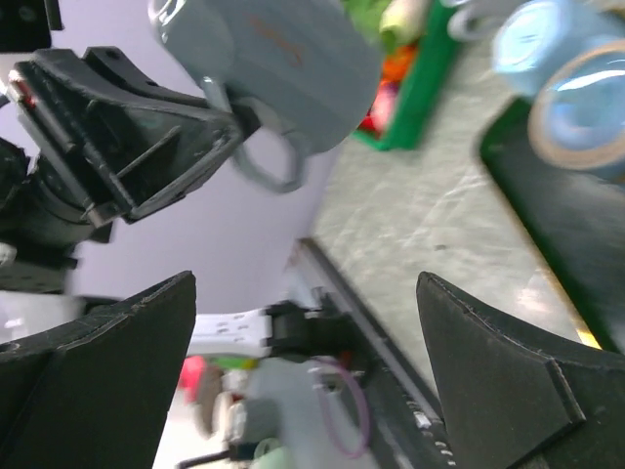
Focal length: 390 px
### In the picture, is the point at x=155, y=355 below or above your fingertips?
below

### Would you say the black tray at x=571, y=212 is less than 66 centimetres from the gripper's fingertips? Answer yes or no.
yes

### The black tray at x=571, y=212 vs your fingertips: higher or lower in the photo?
higher

